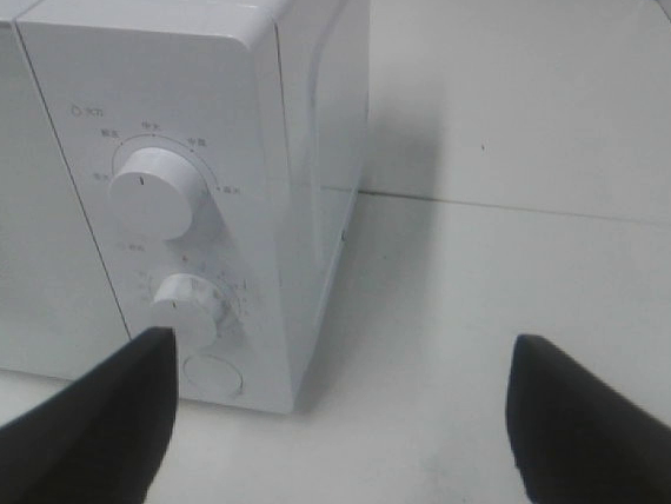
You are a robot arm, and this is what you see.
(1) Which is further off, the surface at (655, 463) or the surface at (438, 205)?
Solution: The surface at (438, 205).
(2) 1000 mm — is the surface at (663, 302) closer than that to the camera? Yes or no?
Solution: Yes.
(3) Depth estimate for the surface at (93, 496), please. Roughly is fine.
Solution: 82 mm.
(4) is the surface at (470, 413) more distant from the lens than the surface at (576, 74)
Yes or no?
Solution: No.
(5) The surface at (470, 413) to the surface at (93, 496), how far? Roughly is fine.
Solution: 325 mm.
(6) How far back from the lens is the surface at (290, 478)? Roughly is fine.
Solution: 350 mm.
